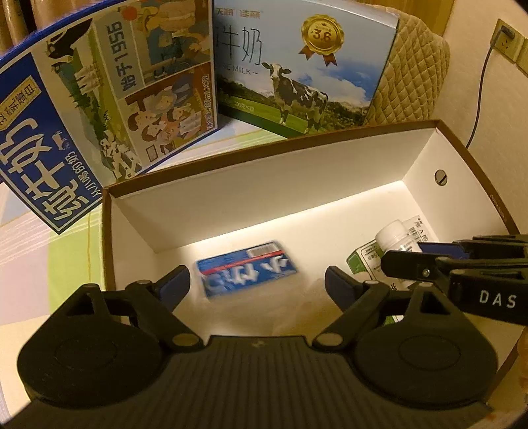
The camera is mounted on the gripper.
[request] If every pixel's y were replaced by height minus y, which side would the bottle at pixel (x=396, y=236) land on, right or left?
[A] right
[B] left
[reply] [A]
[request] Suppose the bottle at pixel (x=396, y=236) gets nudged to the left in the picture; would it end up more centred?
[A] yes
[B] no
[reply] [A]
